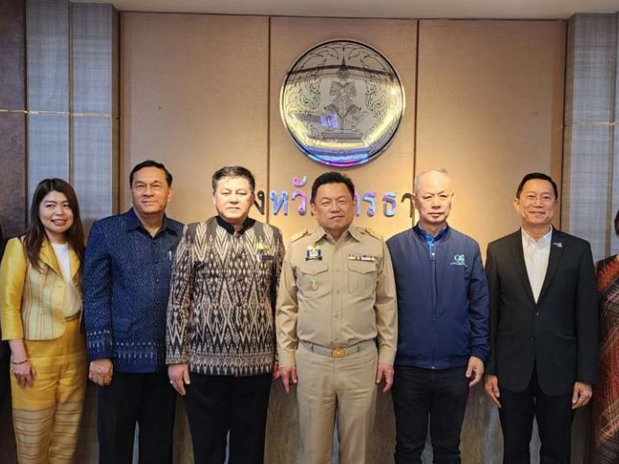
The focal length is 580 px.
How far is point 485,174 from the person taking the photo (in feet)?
11.6

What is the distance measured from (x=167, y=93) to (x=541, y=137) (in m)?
2.28

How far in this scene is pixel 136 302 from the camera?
118 inches

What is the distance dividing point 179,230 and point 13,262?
841 mm

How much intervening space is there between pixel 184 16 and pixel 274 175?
3.59 feet

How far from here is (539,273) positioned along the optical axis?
2.99m

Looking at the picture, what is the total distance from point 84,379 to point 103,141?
4.42 ft

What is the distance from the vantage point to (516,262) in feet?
9.83

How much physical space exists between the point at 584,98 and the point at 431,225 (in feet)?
4.22

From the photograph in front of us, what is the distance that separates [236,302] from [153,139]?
126 cm

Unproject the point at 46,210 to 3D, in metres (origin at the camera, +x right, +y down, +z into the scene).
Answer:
(-1.37, -0.11, 3.07)

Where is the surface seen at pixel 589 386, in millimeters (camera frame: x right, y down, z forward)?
(1449, 798, 2955)

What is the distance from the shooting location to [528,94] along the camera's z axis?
351 cm

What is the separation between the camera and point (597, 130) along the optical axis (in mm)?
3370

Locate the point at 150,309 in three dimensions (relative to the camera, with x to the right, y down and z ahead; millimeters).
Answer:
(-816, 398, 3008)

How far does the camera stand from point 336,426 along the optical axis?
10.7ft

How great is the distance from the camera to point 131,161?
3553 mm

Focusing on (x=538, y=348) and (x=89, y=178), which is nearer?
(x=538, y=348)

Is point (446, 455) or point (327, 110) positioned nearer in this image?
point (446, 455)

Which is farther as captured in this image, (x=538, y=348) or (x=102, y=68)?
(x=102, y=68)

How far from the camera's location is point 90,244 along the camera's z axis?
3.04 meters
